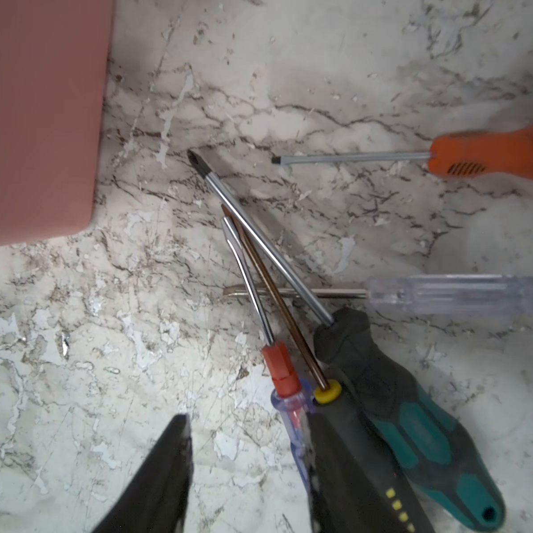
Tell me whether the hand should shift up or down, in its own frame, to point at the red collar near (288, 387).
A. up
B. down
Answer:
B.
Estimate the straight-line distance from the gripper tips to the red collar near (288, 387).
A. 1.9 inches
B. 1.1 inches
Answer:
A.
